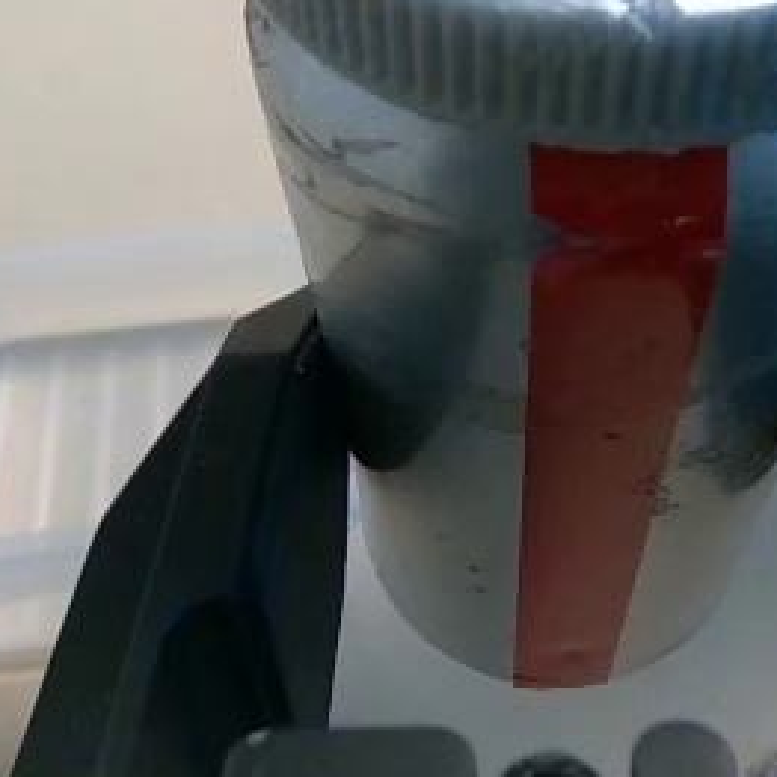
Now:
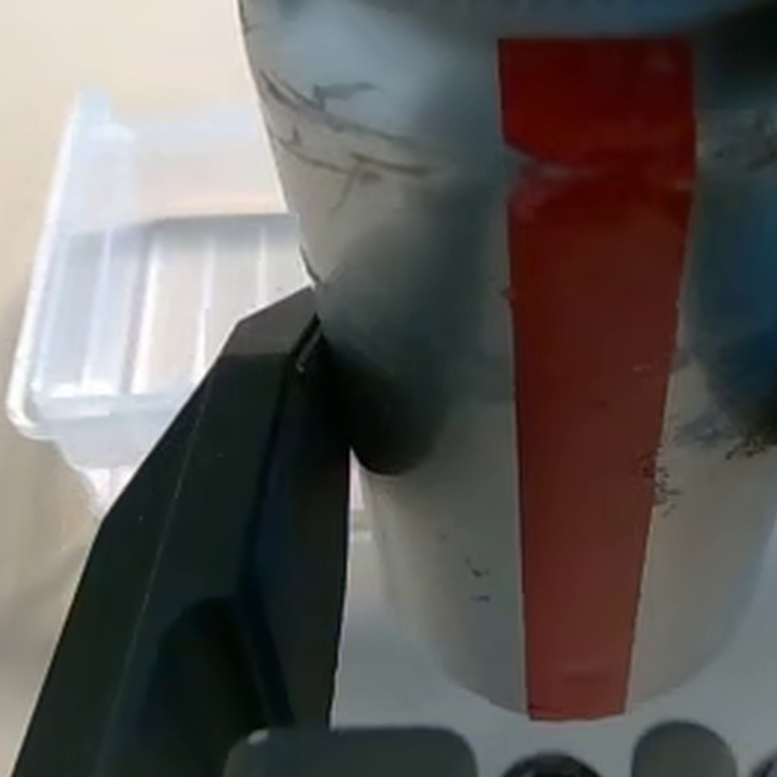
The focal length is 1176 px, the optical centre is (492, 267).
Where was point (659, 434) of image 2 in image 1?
moved
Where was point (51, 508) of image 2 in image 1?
out of view
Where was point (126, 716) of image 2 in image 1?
on the gripper
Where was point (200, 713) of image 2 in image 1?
on the gripper
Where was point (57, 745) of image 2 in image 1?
on the gripper
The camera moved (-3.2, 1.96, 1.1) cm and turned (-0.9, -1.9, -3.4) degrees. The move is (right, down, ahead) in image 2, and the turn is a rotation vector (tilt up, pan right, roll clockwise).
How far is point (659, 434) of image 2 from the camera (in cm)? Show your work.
Same point in image 1: it moved, so can't triangulate
Depth by eye ≈ 9.5 cm
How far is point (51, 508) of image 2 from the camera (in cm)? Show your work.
Same point in image 1: out of view, so can't triangulate
Depth by eye ≈ 24.5 cm
